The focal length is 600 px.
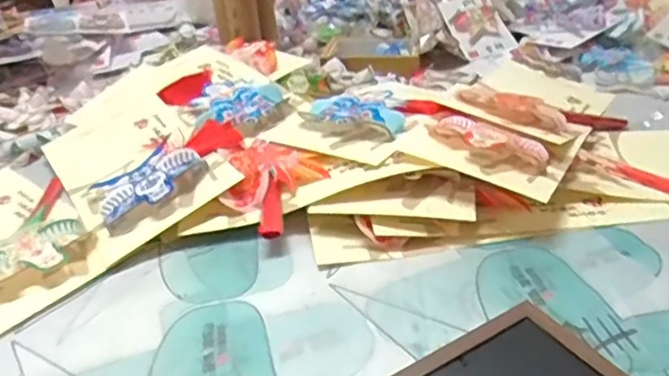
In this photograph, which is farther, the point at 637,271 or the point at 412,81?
the point at 412,81

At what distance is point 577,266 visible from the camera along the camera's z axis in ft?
1.902

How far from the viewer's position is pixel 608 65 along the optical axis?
3.294ft

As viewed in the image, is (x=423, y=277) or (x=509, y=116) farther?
(x=509, y=116)

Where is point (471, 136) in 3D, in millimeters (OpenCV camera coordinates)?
(151, -57, 661)

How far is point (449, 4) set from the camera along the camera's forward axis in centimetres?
119.7

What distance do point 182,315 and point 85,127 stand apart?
430 mm

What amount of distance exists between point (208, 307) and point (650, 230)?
454 mm

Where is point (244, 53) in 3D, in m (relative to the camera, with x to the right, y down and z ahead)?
(-0.149, -0.223, 0.994)

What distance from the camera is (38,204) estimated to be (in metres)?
0.762

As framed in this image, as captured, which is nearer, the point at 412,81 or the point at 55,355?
the point at 55,355

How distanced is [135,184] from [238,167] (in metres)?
0.123

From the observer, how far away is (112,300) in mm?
594

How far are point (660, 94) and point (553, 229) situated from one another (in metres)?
0.433

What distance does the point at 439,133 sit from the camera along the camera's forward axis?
2.276ft

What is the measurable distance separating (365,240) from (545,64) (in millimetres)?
555

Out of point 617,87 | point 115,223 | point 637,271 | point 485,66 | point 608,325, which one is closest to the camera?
point 608,325

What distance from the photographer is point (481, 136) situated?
66.2 centimetres

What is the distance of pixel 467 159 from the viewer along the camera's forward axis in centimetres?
64.7

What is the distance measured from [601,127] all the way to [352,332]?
1.643 ft

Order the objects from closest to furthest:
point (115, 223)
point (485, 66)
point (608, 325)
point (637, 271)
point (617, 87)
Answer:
point (608, 325) → point (637, 271) → point (115, 223) → point (617, 87) → point (485, 66)

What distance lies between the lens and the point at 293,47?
123.5cm

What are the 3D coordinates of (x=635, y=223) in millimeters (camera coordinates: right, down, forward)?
(317, 38, 632)
